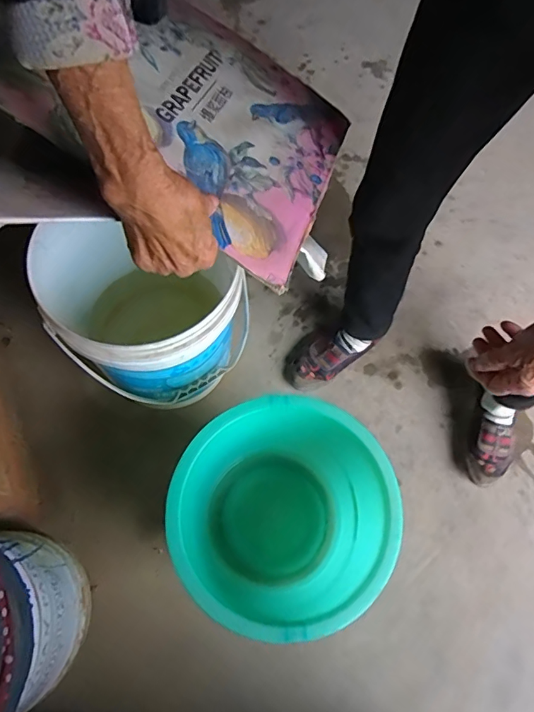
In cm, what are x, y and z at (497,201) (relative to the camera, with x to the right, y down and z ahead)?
(56.7, -38.0, 116.2)

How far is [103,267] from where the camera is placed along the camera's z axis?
81.1 centimetres

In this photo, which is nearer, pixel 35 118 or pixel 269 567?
pixel 35 118

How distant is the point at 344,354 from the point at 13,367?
641mm

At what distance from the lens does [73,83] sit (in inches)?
11.88

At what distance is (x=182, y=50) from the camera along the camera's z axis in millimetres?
552

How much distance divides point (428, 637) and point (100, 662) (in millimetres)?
541

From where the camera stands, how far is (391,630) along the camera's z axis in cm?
79.9

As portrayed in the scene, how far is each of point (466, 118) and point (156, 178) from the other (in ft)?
1.184

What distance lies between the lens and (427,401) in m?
0.955

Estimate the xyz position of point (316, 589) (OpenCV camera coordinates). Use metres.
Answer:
(0.076, 0.358, 0.722)

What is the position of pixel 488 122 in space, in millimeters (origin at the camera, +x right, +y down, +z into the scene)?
(246, -259, 524)

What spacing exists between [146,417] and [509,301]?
2.691 feet

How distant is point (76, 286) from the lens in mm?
766

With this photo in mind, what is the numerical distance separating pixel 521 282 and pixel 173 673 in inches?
40.92

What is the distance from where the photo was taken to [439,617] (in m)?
0.808

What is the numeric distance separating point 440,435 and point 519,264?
0.475 meters

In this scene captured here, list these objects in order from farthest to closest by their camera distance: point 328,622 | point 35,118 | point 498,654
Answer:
point 498,654 > point 328,622 > point 35,118

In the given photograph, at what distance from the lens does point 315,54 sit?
51.54 inches

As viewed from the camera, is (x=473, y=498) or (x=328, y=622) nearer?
(x=328, y=622)

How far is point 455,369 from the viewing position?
978 mm

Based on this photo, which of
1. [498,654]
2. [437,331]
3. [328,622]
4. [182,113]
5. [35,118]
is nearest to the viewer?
[35,118]

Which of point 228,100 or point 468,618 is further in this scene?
point 468,618
